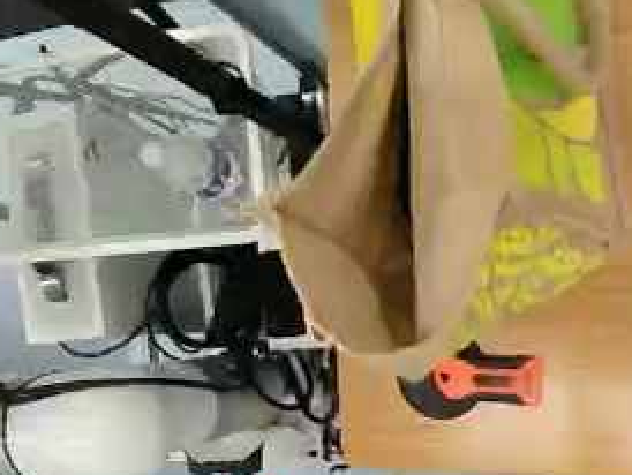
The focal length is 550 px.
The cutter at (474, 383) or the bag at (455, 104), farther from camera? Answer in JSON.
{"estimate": "cutter"}

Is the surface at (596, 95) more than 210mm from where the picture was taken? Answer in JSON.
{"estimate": true}

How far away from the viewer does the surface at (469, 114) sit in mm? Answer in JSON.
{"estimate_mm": 262}

